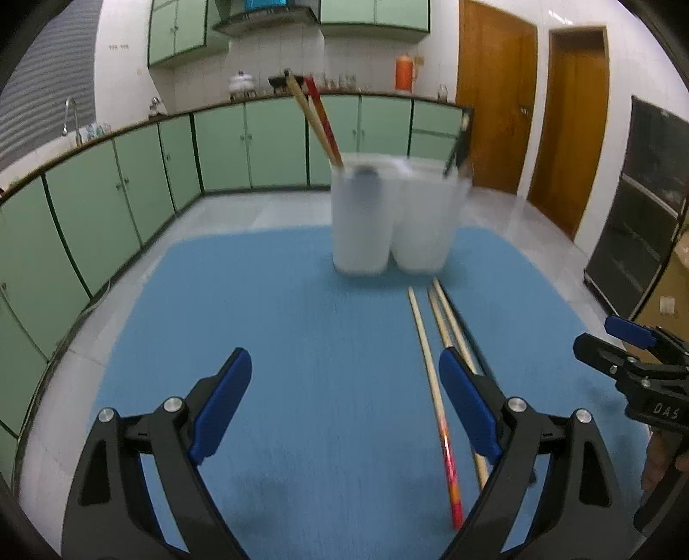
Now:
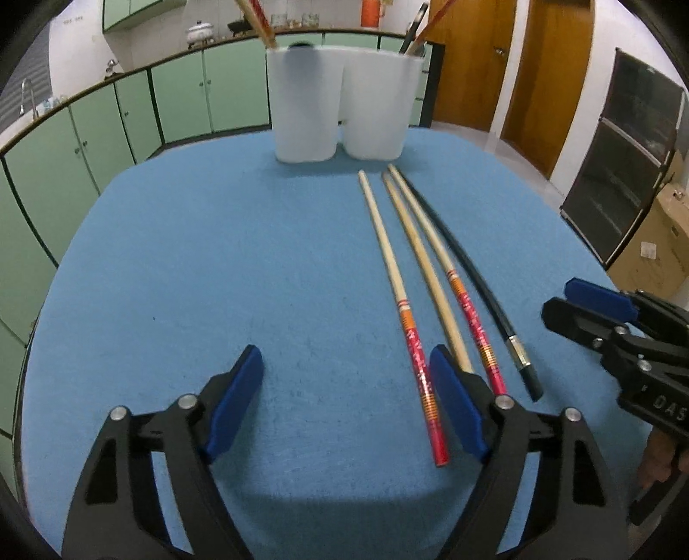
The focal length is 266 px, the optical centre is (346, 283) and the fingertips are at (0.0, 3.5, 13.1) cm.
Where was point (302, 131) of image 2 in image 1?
[360, 248]
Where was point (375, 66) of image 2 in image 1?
[426, 192]
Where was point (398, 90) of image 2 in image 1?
[445, 214]
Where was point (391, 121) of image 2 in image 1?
[437, 241]
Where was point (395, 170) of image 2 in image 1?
[439, 287]
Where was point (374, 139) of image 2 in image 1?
[422, 256]
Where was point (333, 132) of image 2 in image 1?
[387, 249]
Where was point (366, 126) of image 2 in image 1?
[415, 245]
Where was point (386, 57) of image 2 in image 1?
[436, 184]
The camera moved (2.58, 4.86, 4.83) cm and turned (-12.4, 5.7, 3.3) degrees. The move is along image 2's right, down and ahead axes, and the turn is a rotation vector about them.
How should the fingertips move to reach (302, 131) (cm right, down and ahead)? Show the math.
In image 1: (360, 248)
Lens distortion: too large to triangulate
Depth by eye ~ 22.2 cm
Right of the camera ~ -4.2 cm
Down from the camera ~ -14.6 cm
Offset = (right, down, depth) - fingertips = (-4.2, -14.6, 22.2) - (0.0, 3.5, 13.1) = (-4.2, -18.1, 9.1) cm
Between the fingers? no
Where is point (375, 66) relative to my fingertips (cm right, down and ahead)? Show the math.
In image 1: (426, 192)
Lens distortion: too large to triangulate
Depth by eye ~ 17.8 cm
Right of the camera ~ 2.6 cm
Down from the camera ~ -19.4 cm
Offset = (right, down, depth) - fingertips = (2.6, -19.4, 17.8) - (0.0, 3.5, 13.1) = (2.6, -22.9, 4.7) cm
Between the fingers? no
